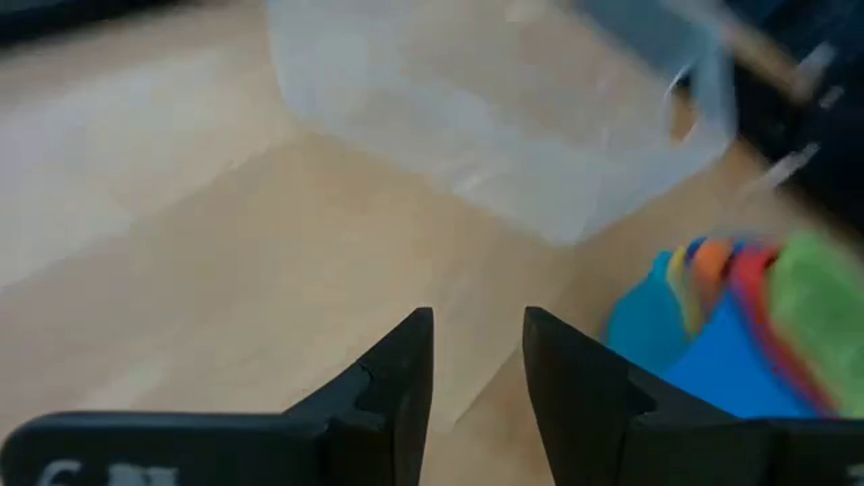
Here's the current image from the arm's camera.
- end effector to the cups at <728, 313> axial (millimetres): 29
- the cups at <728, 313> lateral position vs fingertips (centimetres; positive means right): 8.5
